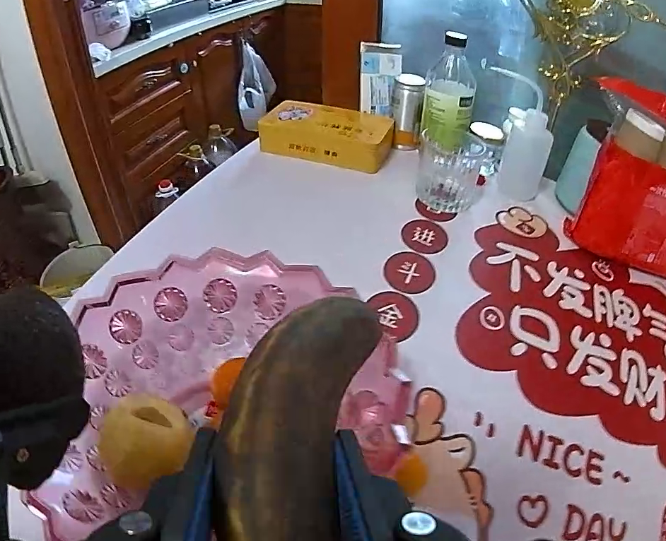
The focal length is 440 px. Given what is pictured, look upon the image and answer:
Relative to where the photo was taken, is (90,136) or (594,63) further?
(90,136)

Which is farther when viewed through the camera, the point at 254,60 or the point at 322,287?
the point at 254,60

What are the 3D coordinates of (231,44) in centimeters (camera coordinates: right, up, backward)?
(-39.0, 97.0, -161.4)

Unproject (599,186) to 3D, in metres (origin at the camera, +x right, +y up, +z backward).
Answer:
(0.332, 0.114, -0.456)

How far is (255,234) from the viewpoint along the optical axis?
48.4 centimetres

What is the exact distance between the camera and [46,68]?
866mm

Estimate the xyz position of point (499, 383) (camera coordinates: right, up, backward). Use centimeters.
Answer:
(15.1, -9.6, -35.8)

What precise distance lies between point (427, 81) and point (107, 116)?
1006 mm

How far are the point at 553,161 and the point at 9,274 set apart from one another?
1.430 metres

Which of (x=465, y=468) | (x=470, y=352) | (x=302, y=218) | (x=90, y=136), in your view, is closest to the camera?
(x=465, y=468)

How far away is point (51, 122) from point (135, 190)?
0.409m

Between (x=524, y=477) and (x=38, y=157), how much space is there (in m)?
1.478

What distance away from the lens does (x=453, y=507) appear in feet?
0.906

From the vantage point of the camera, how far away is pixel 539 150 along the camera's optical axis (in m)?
0.529

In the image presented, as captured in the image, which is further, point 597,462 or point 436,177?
point 436,177

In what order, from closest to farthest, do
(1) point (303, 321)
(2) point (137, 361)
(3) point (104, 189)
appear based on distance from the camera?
(1) point (303, 321) → (2) point (137, 361) → (3) point (104, 189)

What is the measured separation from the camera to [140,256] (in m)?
0.452

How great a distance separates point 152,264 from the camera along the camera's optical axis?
0.442 m

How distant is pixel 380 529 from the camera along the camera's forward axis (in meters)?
0.076

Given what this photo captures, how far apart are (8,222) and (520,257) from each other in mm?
1291

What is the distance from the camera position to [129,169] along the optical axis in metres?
1.313

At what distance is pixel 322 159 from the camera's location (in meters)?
0.604

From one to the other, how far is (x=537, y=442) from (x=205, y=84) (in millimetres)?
1658
